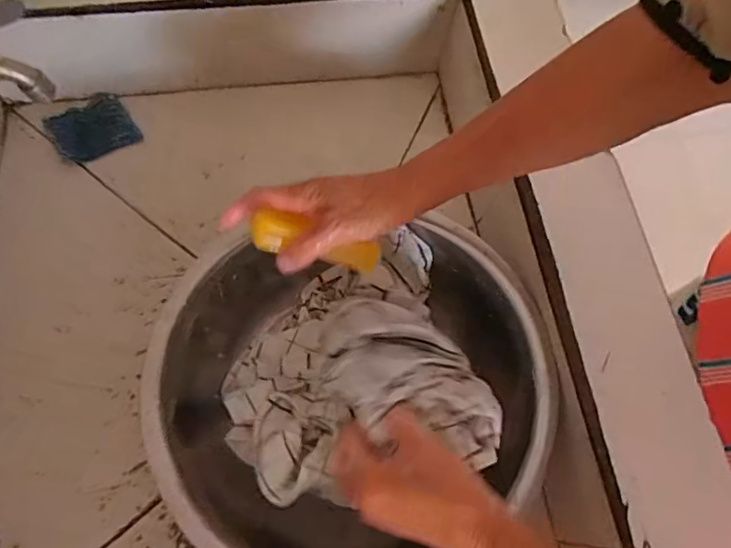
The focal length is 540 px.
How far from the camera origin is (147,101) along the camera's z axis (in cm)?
65.9

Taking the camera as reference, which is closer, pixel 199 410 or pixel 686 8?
pixel 686 8

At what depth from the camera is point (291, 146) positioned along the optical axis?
659 millimetres

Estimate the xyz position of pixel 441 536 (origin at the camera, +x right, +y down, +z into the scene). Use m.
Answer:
(0.048, 0.165, 0.339)

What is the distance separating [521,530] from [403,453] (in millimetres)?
87

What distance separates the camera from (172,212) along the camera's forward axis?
0.624 m

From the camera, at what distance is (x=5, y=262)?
575 millimetres

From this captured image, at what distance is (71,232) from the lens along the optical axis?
605mm

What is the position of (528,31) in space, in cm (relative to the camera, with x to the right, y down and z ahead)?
(26.6, -39.5, 88.1)

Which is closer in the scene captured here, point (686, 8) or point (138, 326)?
point (686, 8)

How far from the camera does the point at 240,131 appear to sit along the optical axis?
65.5cm

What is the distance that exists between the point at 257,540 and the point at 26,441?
26.1cm

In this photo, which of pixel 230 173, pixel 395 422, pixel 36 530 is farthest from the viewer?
pixel 230 173

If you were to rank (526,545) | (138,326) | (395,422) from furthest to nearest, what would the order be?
(138,326), (395,422), (526,545)

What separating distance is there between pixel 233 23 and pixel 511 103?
14.70 inches

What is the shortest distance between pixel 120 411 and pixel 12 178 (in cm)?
30.3

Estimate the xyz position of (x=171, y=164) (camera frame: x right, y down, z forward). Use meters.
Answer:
(-0.231, -0.130, 0.640)

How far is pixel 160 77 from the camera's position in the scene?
64.7 centimetres

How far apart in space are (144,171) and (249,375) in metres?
0.282

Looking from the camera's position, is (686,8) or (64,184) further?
(64,184)

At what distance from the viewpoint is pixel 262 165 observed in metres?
0.650

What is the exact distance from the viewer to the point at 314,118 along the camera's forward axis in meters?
0.671

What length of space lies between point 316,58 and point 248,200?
30.6cm
